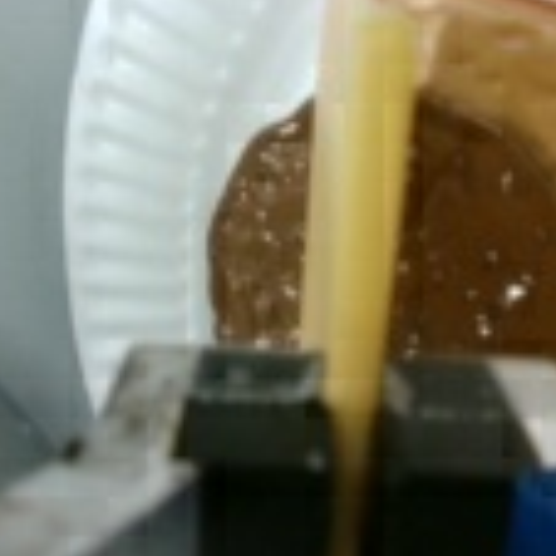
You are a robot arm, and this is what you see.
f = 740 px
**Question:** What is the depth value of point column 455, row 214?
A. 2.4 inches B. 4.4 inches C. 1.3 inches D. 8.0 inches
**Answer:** B

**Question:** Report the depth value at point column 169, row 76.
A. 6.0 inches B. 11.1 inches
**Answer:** A

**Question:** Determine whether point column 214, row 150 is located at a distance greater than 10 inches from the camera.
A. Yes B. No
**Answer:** B

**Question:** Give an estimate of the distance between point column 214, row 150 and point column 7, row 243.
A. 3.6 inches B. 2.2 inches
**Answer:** A

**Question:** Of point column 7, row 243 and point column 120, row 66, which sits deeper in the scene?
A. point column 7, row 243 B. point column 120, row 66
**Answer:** A

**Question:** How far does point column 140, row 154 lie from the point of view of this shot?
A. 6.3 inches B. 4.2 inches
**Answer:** A

